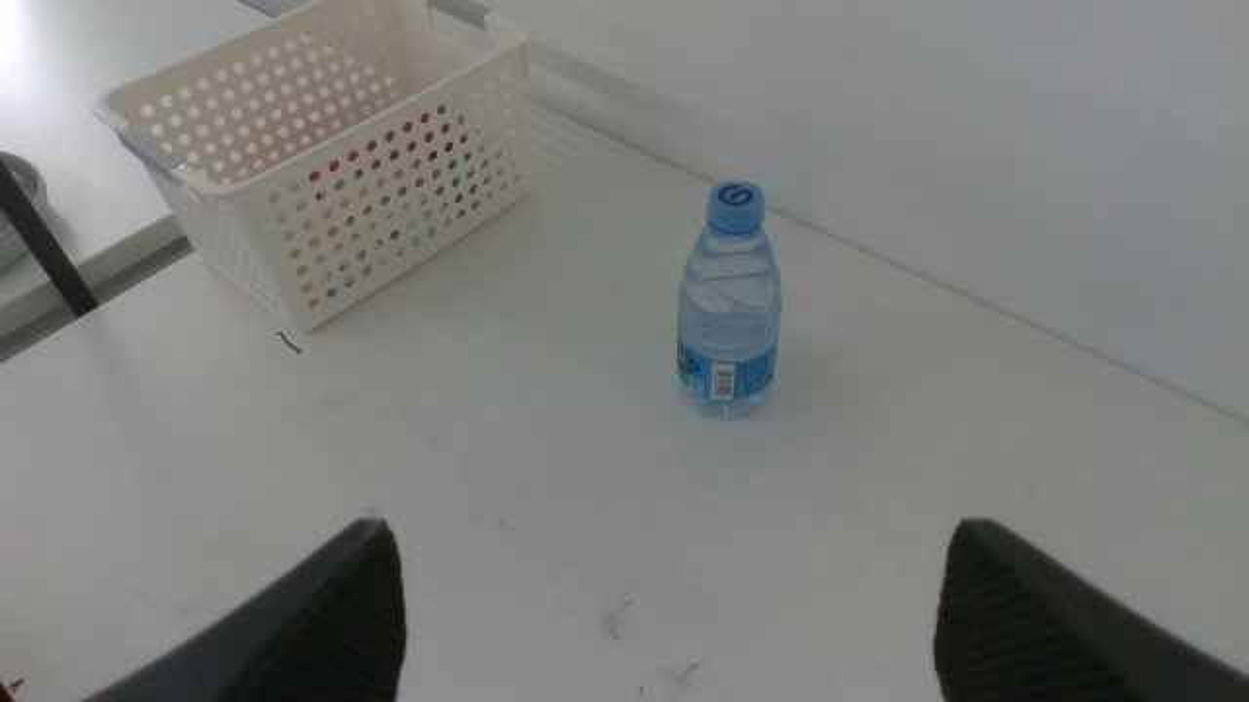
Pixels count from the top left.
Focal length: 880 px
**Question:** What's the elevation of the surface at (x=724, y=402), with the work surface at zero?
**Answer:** 2.1 cm

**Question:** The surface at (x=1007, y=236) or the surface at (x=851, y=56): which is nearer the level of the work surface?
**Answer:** the surface at (x=1007, y=236)

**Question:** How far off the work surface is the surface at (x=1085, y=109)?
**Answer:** 17.0 cm

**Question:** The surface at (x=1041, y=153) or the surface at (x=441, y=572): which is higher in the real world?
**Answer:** the surface at (x=1041, y=153)

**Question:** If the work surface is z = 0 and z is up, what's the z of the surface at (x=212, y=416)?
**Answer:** 0.0 cm

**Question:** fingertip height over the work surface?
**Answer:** 36.4 cm

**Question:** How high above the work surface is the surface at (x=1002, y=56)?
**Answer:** 18.7 cm

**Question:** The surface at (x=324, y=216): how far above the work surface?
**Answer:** 9.6 cm

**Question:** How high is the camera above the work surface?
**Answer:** 47.3 cm

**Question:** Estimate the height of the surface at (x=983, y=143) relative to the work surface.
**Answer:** 12.2 cm

